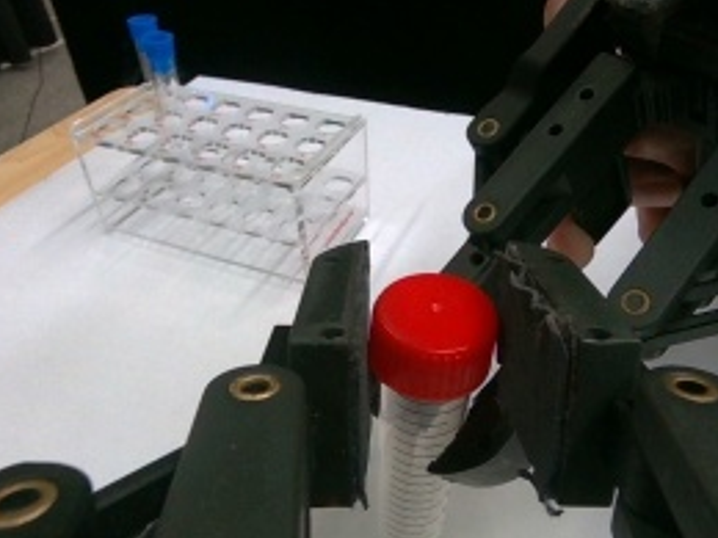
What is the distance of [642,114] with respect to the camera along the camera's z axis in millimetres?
139

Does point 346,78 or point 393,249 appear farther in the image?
point 346,78

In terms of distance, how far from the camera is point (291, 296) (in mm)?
342

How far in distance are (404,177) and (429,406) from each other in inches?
13.59

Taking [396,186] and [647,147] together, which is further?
[396,186]

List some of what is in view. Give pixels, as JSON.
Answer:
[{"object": "clear plastic tube", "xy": [412, 486]}]

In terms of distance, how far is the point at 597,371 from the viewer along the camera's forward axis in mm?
69

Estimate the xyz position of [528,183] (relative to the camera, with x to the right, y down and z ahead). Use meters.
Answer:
(0.037, -0.019, 0.129)

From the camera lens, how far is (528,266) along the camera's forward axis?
88 mm

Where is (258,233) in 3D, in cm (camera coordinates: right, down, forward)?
(-6.3, -2.3, 38.3)

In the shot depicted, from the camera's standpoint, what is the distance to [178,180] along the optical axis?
398 millimetres

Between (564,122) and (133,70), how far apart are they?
4.735ft

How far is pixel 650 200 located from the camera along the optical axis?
160mm

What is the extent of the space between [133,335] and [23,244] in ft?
0.414

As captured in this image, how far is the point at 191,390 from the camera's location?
292 millimetres

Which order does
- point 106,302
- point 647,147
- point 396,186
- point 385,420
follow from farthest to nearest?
point 396,186 > point 106,302 > point 647,147 > point 385,420

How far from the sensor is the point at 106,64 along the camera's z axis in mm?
1405

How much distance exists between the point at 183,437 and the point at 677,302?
0.227 meters
